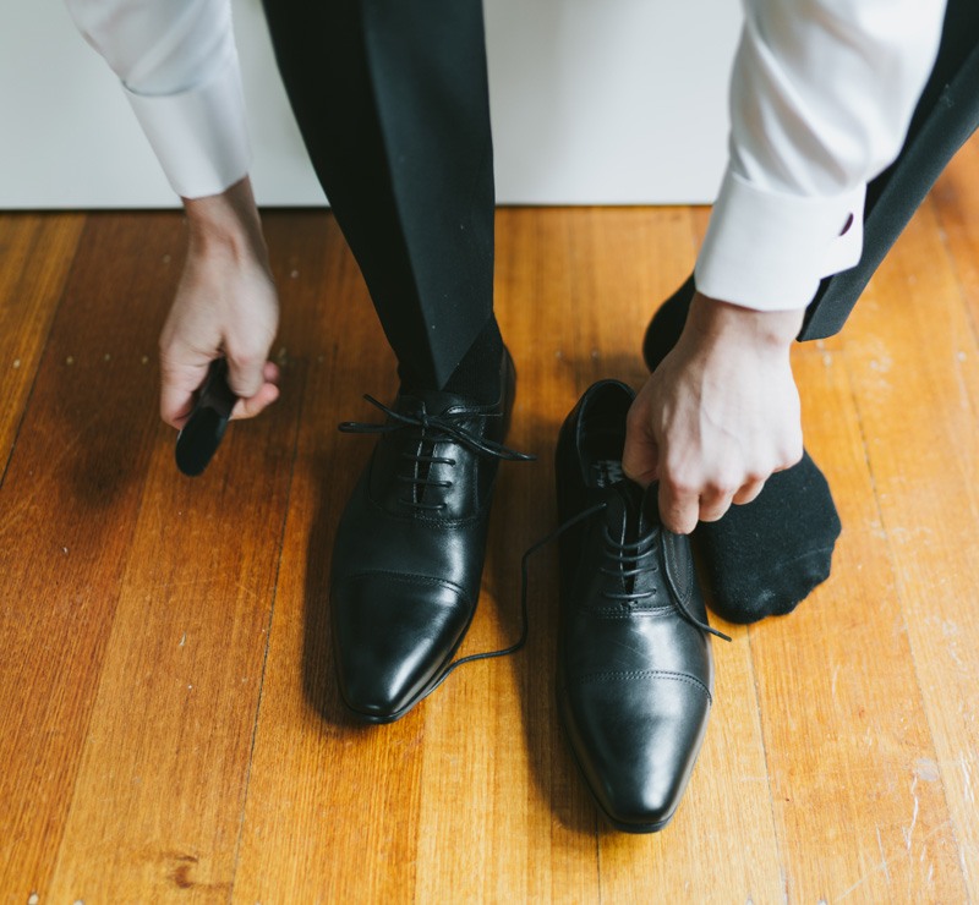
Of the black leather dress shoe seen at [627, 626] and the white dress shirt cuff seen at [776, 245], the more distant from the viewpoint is the black leather dress shoe.
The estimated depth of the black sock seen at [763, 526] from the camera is 87.8 cm.
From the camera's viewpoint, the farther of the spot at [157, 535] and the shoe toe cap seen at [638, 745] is the spot at [157, 535].
